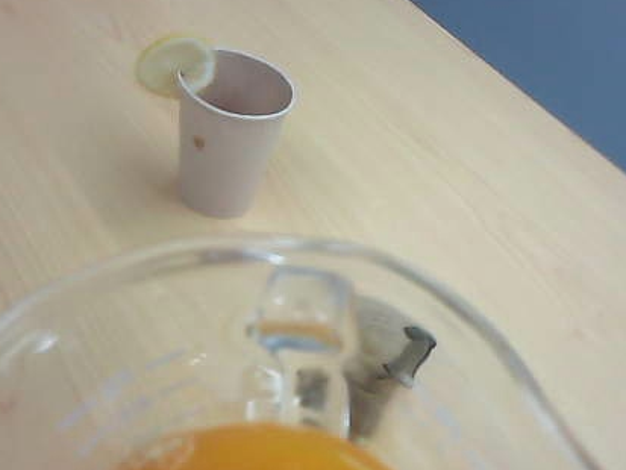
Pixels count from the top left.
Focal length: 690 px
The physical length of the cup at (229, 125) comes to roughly 10.7 centimeters.
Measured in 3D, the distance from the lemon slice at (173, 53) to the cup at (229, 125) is 5.3 centimeters.
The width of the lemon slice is 4.7 centimeters.
